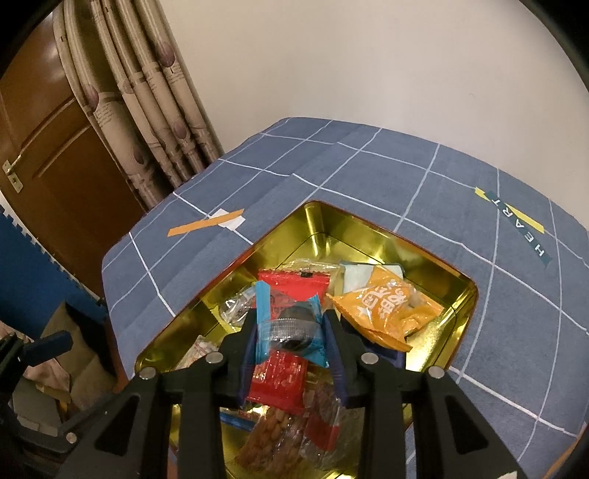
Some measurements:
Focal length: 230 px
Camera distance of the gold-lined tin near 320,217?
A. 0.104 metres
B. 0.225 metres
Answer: B
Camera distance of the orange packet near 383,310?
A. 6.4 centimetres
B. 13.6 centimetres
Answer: B
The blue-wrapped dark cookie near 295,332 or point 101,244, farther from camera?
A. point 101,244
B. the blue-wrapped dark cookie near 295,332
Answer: A
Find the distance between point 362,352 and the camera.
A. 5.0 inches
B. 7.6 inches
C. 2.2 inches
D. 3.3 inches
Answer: D
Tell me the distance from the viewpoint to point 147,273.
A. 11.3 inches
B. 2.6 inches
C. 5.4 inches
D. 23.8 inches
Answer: A
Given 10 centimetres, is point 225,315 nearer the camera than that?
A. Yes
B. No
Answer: B
